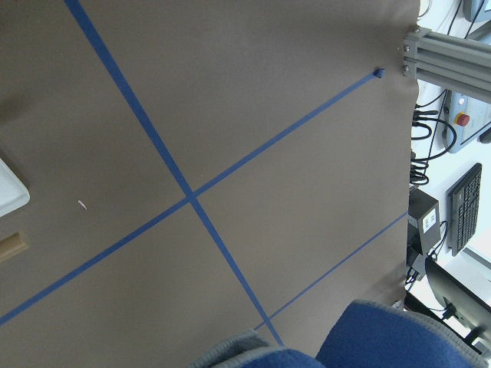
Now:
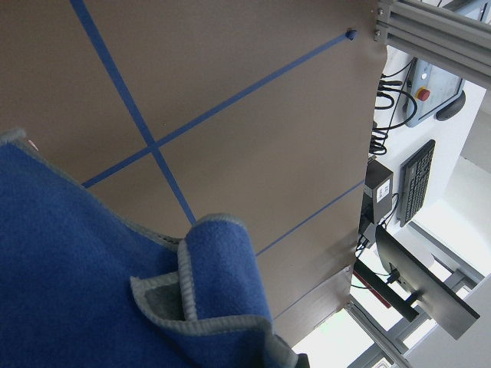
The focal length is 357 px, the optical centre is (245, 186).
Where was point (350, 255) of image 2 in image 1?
[400, 290]
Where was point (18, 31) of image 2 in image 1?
[69, 105]
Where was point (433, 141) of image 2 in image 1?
[479, 164]
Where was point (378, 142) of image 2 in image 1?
[419, 172]
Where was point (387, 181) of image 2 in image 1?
[433, 210]
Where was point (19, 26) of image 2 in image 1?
[69, 101]
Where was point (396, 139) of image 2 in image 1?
[438, 166]
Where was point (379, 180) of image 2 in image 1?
[424, 210]
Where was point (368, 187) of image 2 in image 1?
[413, 217]
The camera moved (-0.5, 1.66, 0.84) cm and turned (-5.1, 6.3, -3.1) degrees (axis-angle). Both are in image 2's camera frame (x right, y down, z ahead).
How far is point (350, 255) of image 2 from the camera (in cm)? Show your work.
In image 1: (400, 290)
Lens distortion: small
Without the rotation = (400, 290) rotated by (5.1, -6.3, 3.1) degrees = (348, 260)
Parallax in y = 260 − 255 = 5 px, too small to triangulate
Depth ≈ 112.7 cm
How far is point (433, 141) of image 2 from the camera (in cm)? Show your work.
In image 1: (479, 164)
Lens distortion: small
Without the rotation = (479, 164) rotated by (5.1, -6.3, 3.1) degrees = (430, 145)
Parallax in y = 145 − 141 = 4 px, too small to triangulate
Depth ≈ 118.5 cm
